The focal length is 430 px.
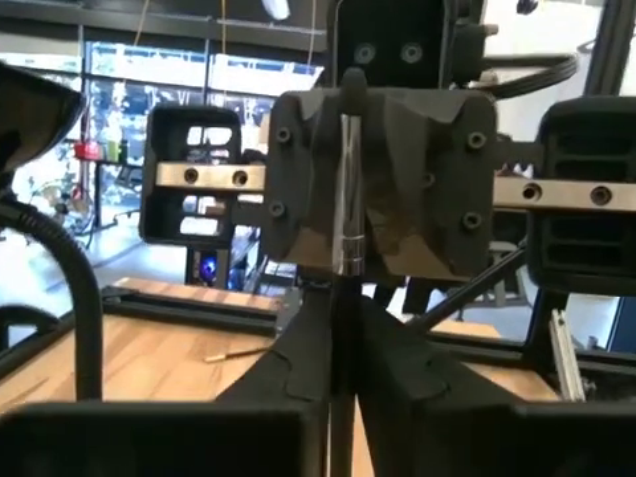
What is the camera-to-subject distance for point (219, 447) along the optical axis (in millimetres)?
36

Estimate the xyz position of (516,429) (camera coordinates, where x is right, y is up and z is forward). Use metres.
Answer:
(0.018, -0.017, 0.038)

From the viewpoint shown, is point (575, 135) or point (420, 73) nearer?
point (575, 135)

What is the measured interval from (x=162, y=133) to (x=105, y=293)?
0.671 meters

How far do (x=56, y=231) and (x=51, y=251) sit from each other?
0.61 inches

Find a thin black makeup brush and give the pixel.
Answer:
(343, 199)

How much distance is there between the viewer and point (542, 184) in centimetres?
15.1

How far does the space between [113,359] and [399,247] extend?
1.828 feet

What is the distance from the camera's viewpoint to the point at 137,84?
14.274ft

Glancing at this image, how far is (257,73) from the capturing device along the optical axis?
4346 mm

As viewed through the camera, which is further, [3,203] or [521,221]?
[3,203]

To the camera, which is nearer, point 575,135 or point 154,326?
point 575,135

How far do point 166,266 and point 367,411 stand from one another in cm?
360.1

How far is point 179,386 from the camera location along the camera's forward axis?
532mm

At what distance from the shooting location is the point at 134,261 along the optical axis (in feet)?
11.412

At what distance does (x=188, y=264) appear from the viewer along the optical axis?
2513 millimetres

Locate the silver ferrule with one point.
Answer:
(349, 249)

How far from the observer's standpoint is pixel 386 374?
0.073 metres

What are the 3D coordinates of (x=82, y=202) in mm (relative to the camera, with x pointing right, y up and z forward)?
(-2210, 342, 3942)
